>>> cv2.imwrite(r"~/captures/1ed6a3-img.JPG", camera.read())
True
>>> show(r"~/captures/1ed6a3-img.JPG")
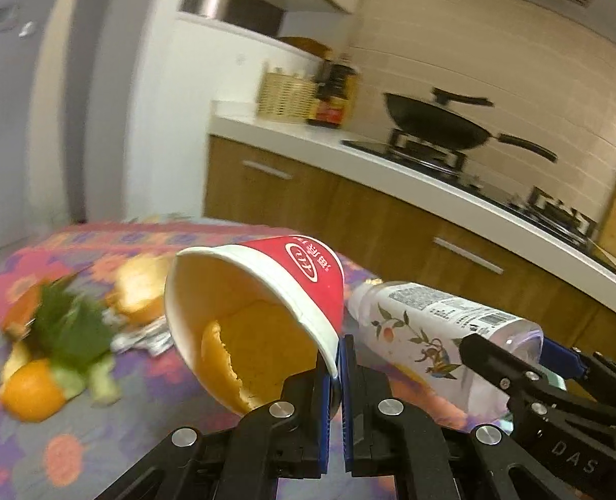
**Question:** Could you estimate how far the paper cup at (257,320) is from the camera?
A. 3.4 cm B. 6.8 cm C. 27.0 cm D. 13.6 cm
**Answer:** D.

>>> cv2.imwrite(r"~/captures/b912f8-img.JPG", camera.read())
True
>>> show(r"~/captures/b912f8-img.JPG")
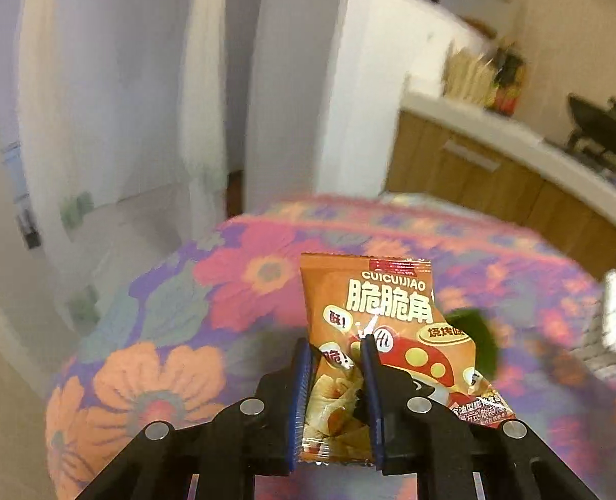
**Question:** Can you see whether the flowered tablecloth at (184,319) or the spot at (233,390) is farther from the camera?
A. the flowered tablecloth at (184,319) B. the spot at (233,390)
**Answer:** A.

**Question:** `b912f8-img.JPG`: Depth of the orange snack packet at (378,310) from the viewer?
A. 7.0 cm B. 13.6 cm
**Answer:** B.

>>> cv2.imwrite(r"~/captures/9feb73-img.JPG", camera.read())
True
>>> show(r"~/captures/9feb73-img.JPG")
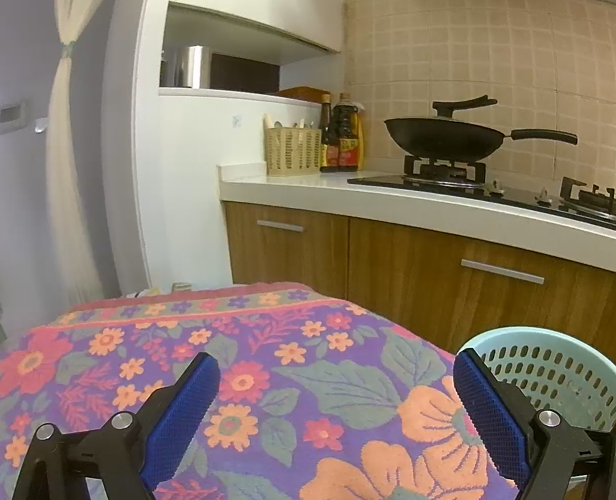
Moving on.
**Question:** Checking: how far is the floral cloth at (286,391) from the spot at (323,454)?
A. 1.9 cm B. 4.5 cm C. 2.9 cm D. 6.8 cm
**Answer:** D.

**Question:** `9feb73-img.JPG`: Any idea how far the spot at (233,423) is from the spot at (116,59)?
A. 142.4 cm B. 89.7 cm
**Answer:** B.

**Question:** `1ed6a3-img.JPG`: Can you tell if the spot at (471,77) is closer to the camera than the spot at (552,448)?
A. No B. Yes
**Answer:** A.

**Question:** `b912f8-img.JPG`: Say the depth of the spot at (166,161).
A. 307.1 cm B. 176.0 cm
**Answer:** B.

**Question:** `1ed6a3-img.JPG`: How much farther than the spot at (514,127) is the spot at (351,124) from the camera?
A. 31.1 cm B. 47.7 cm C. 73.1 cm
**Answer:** A.

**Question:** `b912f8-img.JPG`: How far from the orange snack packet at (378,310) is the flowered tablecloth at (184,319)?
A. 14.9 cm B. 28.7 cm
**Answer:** A.

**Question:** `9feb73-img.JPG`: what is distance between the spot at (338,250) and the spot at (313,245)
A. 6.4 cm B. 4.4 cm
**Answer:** A.

